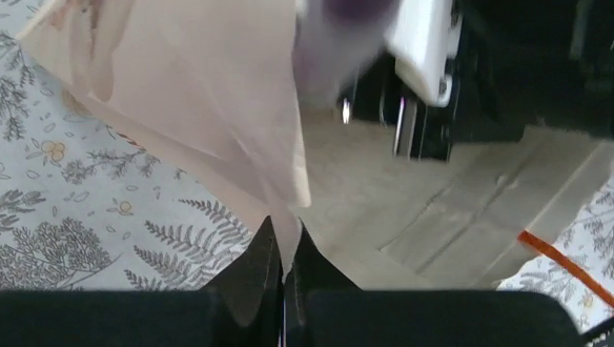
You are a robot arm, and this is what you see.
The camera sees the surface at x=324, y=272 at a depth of 95 millimetres.
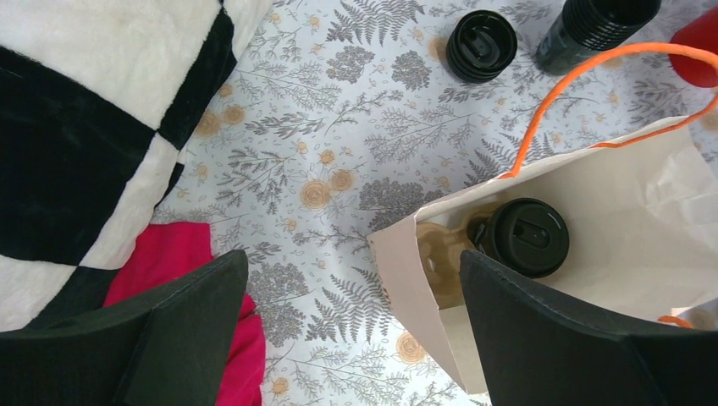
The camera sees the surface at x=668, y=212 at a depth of 274 millimetres.
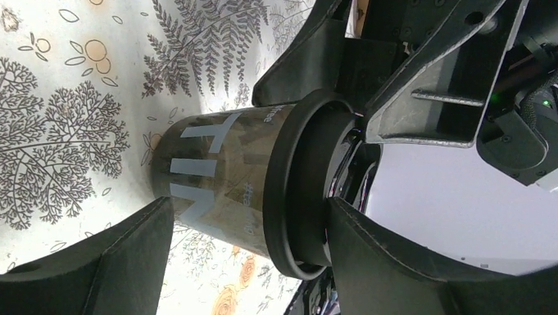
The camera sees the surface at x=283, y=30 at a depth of 334 millimetres.
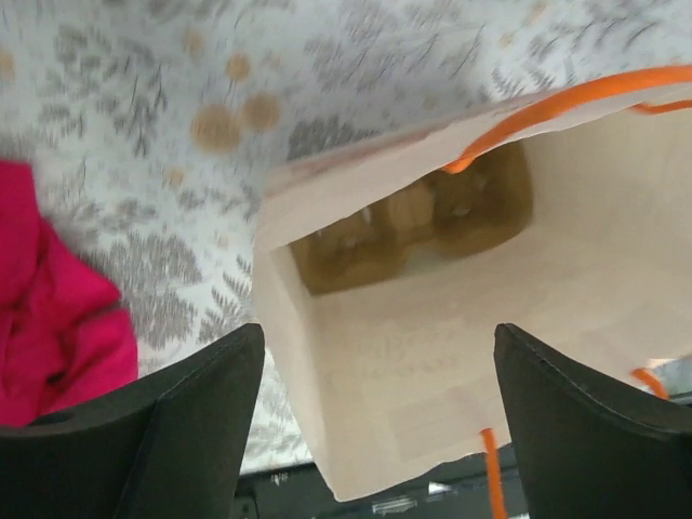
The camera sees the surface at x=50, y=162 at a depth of 395 millimetres.
